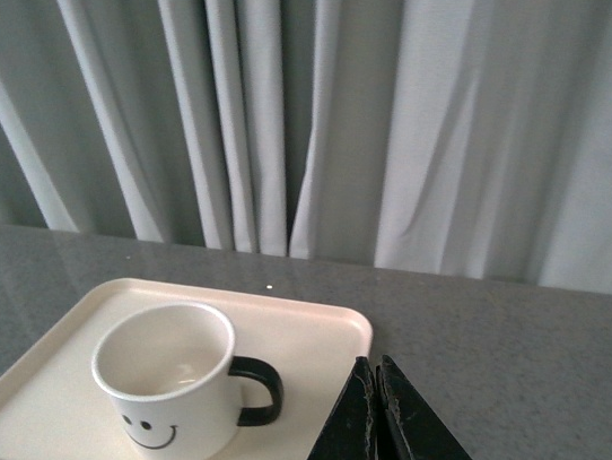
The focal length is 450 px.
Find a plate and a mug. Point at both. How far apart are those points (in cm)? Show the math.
Plate: at (47, 424), depth ≈ 35.8 cm
Mug: at (165, 362), depth ≈ 36.1 cm
Difference in the image plane ≈ 10.7 cm
Depth difference = 36.1 - 35.8 = 0.3 cm
Straight-line distance = √(difference in the image plane² + depth difference²) = √(10.7² + 0.3²) = 10.7 cm
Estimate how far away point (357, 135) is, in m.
0.474
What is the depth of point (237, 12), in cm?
41.1
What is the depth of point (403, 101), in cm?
41.4
